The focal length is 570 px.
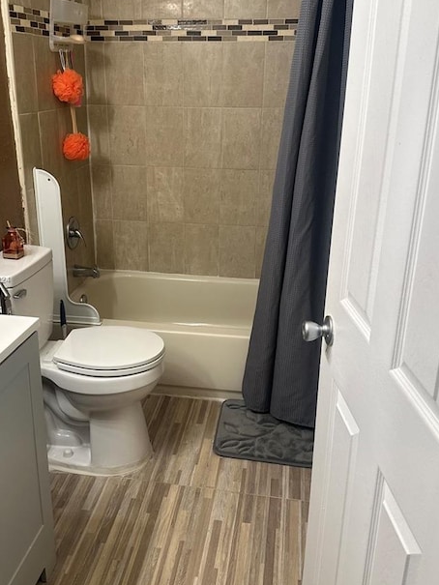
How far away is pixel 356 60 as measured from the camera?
3.56ft

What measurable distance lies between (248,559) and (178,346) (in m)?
1.03

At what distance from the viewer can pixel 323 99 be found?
205cm

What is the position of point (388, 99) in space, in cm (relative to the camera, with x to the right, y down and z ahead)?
(27, -31, 91)

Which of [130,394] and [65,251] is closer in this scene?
[130,394]

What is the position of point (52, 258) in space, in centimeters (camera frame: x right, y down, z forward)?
(-65, -13, 219)

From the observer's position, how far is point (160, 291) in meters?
3.24

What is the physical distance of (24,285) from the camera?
1923 mm

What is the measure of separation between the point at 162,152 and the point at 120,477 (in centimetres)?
167

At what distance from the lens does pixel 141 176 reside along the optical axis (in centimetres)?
306

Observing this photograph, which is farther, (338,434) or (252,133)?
(252,133)

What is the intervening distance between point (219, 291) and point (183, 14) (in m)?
1.44

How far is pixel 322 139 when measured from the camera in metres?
2.10

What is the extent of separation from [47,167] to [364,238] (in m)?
1.80

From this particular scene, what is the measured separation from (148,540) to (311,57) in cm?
175

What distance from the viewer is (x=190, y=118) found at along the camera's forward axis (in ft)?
9.56

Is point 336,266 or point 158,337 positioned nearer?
point 336,266

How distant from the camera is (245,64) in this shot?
279 centimetres

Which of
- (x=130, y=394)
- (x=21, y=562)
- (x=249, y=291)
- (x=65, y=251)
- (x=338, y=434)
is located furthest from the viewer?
(x=249, y=291)

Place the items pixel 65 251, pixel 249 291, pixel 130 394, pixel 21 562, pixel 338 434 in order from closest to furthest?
1. pixel 338 434
2. pixel 21 562
3. pixel 130 394
4. pixel 65 251
5. pixel 249 291

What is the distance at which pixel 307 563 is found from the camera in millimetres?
1512

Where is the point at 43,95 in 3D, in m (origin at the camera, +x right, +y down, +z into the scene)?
(-0.74, -0.84, 2.35)

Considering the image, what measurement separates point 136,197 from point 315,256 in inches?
49.7
